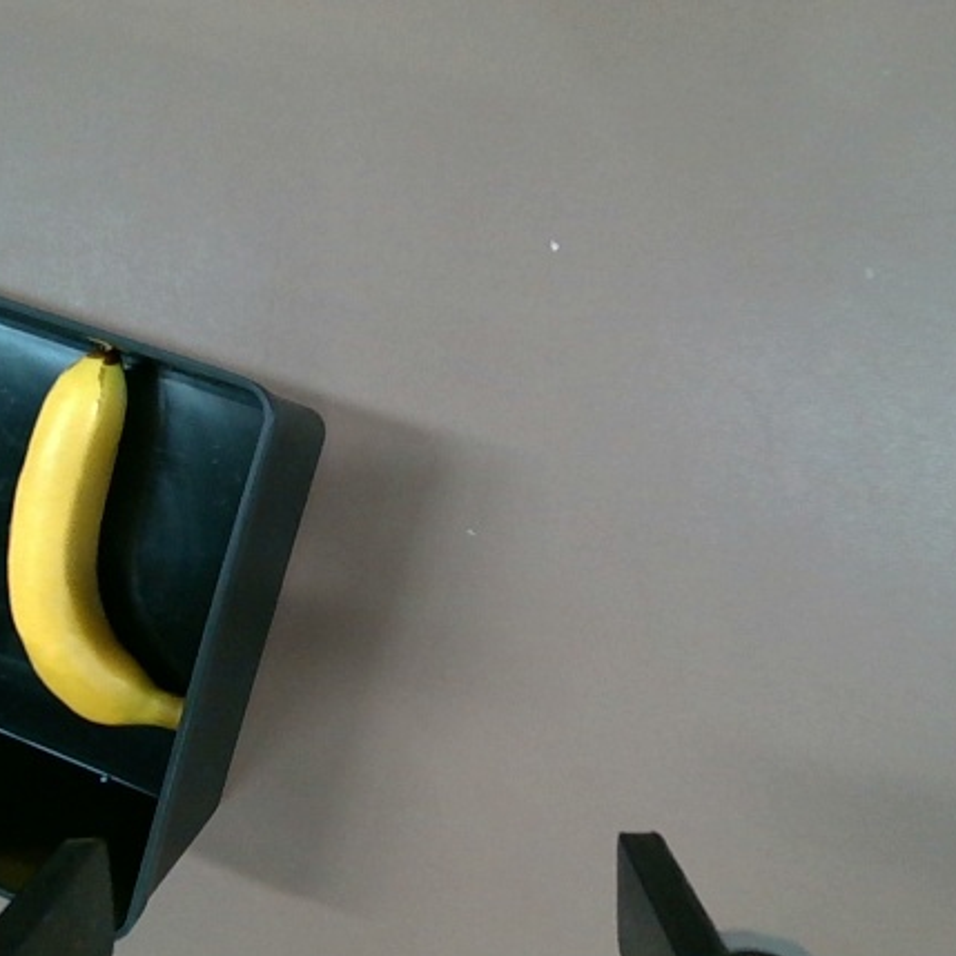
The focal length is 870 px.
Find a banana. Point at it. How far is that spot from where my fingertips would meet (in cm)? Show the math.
Where the fingertips would meet: pixel (365, 852), depth ≈ 16.4 cm
Banana: pixel (72, 558), depth ≈ 41.4 cm
Ahead = object depth - fingertip depth = 41.4 - 16.4 = 25.0 cm
Right of the fingertips ≈ -15.8 cm
Down from the fingertips ≈ -5.0 cm
Distance = sqrt(ahead^2 + right^2 + down^2) = sqrt(25.0^2 + (-15.8)^2 + (-5.0)^2) = 30.0 cm
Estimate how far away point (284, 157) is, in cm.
41.1
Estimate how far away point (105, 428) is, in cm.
40.9
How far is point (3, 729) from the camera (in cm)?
47.1
